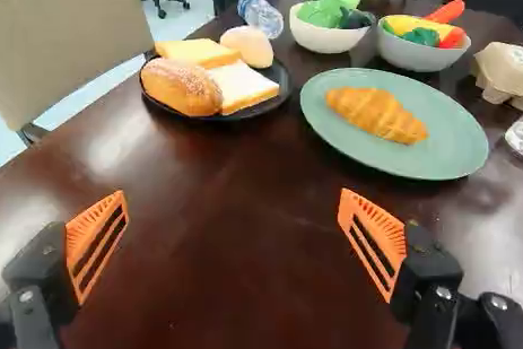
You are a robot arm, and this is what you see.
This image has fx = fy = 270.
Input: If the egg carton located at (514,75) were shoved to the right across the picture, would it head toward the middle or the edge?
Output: The edge.
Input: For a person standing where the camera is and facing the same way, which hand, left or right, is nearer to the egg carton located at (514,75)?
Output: Right.
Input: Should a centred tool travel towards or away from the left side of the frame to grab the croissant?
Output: Away from.
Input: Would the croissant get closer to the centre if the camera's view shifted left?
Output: No.
